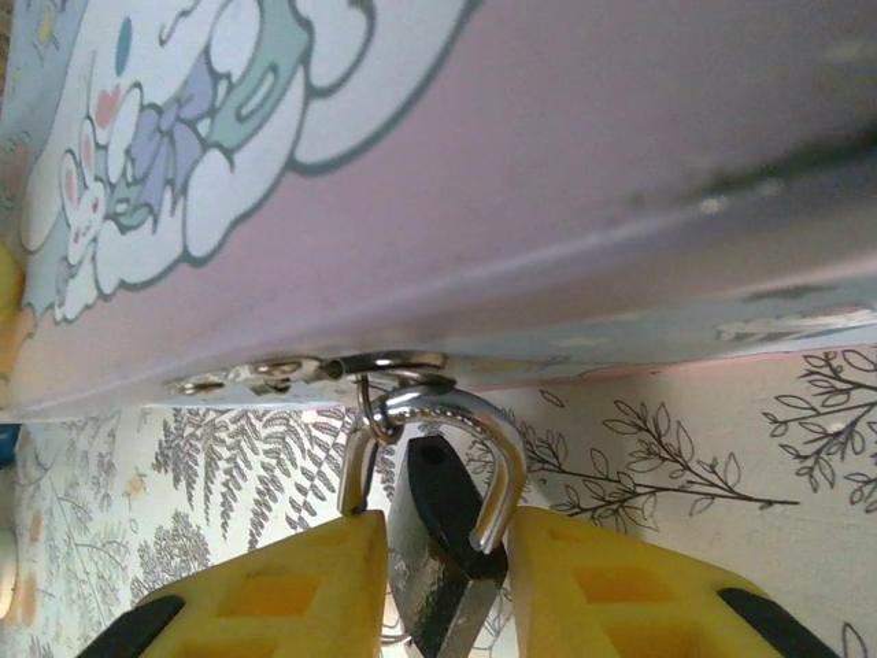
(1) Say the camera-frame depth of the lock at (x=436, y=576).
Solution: 8.9 centimetres.
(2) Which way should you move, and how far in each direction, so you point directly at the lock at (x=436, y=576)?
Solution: 0.2 centimetres left and 0.3 centimetres down.
